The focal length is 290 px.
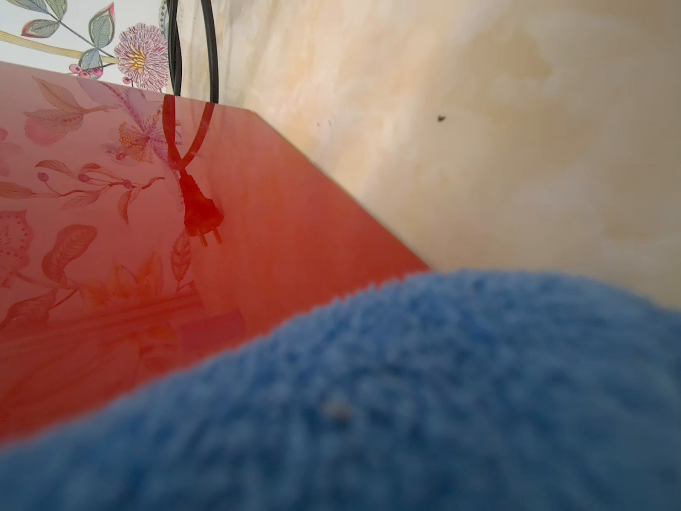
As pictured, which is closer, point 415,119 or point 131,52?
point 415,119

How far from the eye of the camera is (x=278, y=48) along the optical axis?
15.6 centimetres

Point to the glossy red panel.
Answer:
(89, 222)

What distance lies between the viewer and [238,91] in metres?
0.198

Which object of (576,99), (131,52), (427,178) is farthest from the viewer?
(131,52)

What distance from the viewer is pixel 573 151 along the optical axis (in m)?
0.064

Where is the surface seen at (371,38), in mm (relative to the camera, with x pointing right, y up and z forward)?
(11, 75, 105)

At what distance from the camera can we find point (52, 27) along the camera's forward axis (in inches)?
12.99

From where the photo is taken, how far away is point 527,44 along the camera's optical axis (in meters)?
0.070

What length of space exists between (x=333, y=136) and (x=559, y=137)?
7.9 cm

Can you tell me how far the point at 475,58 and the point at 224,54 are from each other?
0.218 m

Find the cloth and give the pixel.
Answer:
(398, 399)

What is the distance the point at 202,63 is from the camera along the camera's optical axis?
0.859 ft

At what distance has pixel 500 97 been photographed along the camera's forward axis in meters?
0.074

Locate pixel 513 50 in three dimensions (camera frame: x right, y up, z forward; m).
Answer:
(0.041, 0.046, 0.072)

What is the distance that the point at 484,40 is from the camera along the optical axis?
77 mm

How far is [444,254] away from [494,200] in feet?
0.061

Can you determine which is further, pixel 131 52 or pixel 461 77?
pixel 131 52

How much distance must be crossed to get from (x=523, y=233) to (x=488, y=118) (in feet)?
0.094
